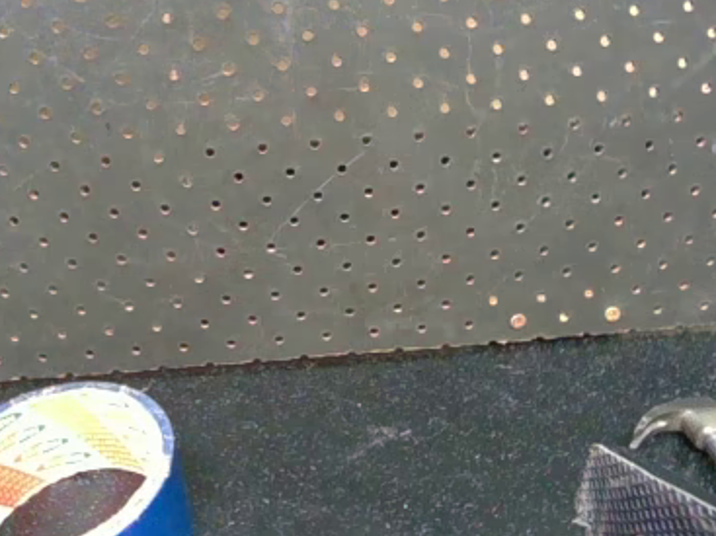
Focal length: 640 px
**To guide a person at the camera from the hammer located at (697,418) to the tape located at (98,423), do I say go right or left?**
Left

**If this photo were mirrored left-to-right, would the tape located at (98,423) appear on the left or right of the hammer located at (697,418)?**
Right

